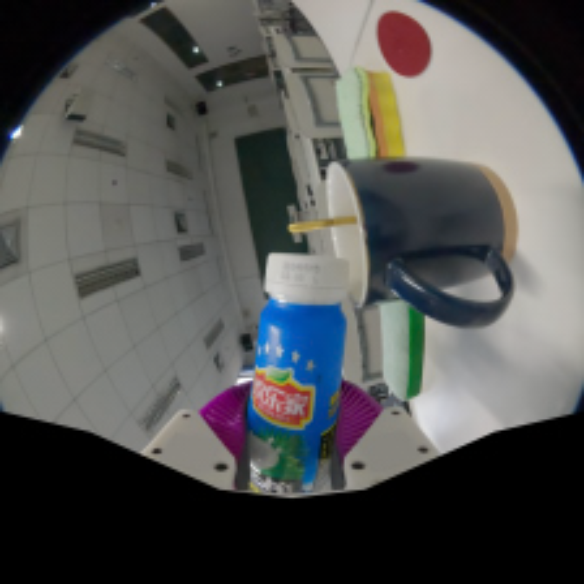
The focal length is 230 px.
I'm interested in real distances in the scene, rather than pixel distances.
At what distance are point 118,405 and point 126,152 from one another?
346.3cm

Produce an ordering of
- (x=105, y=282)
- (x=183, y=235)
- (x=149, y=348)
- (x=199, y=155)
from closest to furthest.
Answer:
(x=105, y=282)
(x=149, y=348)
(x=183, y=235)
(x=199, y=155)

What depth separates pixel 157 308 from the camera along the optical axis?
2931mm

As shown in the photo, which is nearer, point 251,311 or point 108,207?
point 108,207

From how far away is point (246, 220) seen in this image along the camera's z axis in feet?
18.753

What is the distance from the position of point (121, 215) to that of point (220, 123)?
16.084ft

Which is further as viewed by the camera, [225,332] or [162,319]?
[225,332]

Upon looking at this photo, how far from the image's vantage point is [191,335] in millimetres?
3727

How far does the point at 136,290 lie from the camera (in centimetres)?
253.0

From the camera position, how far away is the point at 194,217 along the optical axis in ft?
14.868

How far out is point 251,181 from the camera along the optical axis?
5.447 metres

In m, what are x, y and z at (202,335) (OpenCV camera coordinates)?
(-1.724, 0.838, 4.081)

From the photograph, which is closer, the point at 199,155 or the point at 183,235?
the point at 183,235

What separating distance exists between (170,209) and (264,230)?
2.596 meters

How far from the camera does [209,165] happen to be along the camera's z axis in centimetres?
544.4

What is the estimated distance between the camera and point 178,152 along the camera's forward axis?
3.912 metres

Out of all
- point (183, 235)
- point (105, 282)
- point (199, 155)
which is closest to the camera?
point (105, 282)

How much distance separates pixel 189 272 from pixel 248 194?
2.760m

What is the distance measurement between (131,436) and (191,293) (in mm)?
2874

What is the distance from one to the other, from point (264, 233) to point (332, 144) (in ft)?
15.507

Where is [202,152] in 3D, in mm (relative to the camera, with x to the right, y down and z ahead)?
(-2546, -3912, 5200)

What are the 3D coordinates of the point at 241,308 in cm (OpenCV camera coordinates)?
(-139.6, 48.5, 613.0)

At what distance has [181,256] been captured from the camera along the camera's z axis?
3840 mm
